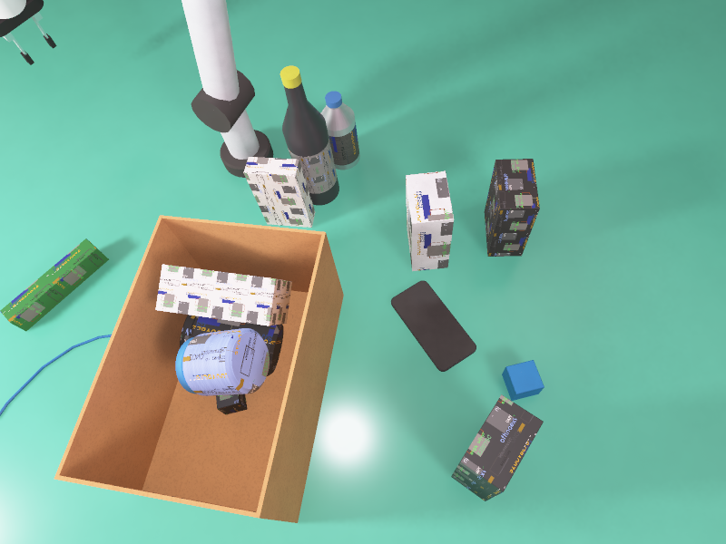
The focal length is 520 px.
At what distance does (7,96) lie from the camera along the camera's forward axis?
1.271 meters

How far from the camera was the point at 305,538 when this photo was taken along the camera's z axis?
776 mm

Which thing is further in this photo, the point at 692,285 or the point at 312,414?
the point at 692,285

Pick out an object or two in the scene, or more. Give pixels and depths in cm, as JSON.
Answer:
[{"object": "block", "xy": [523, 380], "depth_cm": 80.9}, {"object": "box", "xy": [428, 220], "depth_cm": 81.4}, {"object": "bottle", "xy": [341, 131], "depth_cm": 98.2}]

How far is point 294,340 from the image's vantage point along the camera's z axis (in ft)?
3.007

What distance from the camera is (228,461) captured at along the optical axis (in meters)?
0.833

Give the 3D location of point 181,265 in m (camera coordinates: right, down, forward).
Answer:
(-0.301, -0.011, 0.870)

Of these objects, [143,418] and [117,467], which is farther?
[143,418]

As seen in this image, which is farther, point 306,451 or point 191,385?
point 306,451

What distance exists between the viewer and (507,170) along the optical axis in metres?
0.855

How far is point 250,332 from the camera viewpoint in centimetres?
72.4

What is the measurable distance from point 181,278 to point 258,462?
32.0 cm

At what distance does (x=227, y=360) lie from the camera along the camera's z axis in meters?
0.683

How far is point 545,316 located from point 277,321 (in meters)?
0.462

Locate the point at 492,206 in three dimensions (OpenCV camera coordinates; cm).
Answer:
(22.3, -11.4, 90.4)

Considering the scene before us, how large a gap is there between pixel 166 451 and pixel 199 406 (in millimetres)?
83

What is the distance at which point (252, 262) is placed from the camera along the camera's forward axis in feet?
2.888

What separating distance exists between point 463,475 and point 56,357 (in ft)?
2.405
